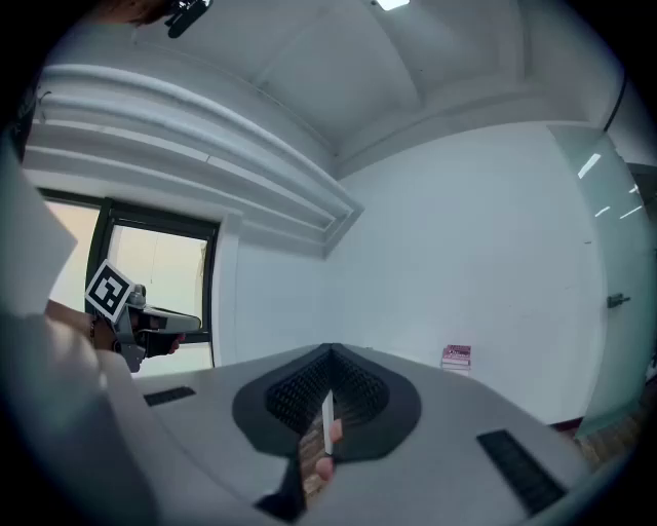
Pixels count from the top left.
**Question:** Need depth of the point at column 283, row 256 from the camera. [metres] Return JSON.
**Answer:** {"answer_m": 1.35}

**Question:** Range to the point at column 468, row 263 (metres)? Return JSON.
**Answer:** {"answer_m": 0.87}

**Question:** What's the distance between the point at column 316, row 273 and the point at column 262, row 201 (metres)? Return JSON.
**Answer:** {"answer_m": 0.88}

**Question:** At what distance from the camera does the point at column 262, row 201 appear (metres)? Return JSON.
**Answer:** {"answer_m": 1.22}

